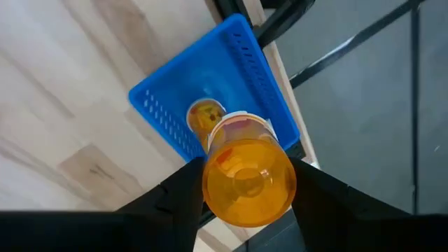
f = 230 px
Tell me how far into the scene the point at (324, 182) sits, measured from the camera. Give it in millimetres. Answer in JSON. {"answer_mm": 76}
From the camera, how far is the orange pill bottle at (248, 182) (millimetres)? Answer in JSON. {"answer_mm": 91}
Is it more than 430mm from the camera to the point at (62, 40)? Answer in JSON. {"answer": false}
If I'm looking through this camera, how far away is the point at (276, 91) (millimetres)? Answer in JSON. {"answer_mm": 223}
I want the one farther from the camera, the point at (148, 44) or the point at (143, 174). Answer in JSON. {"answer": "point at (143, 174)"}
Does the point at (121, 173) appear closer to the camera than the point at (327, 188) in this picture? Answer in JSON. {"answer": false}
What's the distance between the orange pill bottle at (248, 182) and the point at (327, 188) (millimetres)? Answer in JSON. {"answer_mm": 30}
